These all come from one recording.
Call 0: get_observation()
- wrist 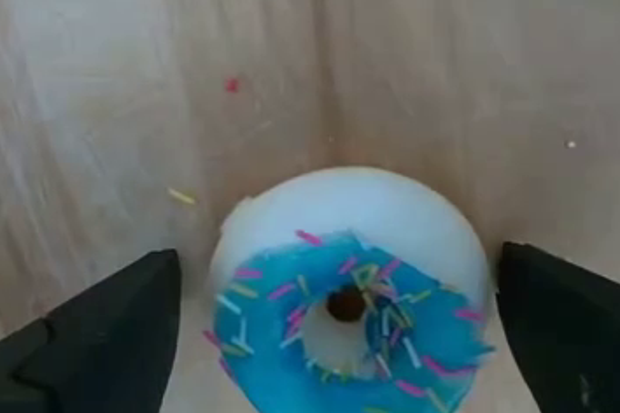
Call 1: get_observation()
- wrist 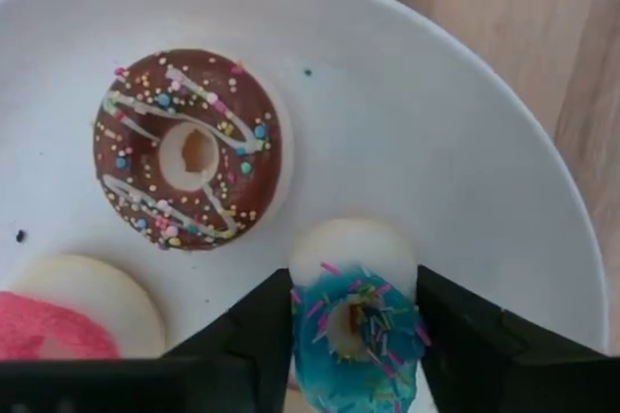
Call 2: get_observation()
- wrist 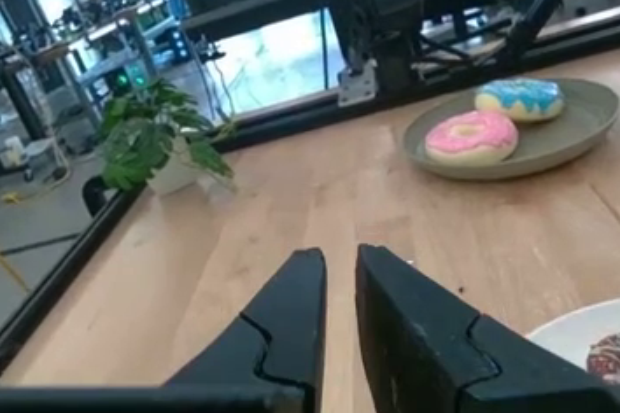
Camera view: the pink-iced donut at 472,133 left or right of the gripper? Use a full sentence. In the photo, the pink-iced donut at 472,133 is found to the right of the gripper.
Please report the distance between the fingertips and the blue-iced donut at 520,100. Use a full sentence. The distance from the fingertips to the blue-iced donut at 520,100 is 448 mm.
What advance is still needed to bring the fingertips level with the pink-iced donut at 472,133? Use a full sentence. In the gripper's forward direction, the gap from the tips to the pink-iced donut at 472,133 measures 371 mm.
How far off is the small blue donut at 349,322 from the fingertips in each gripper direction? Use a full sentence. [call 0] Getting the fingertips onto the small blue donut at 349,322 requires moving 2 mm right, 6 mm down and 12 mm back.
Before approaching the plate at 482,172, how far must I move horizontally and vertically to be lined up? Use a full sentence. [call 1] To aim the arm at the plate at 482,172, jog it 30 mm right and 34 mm up.
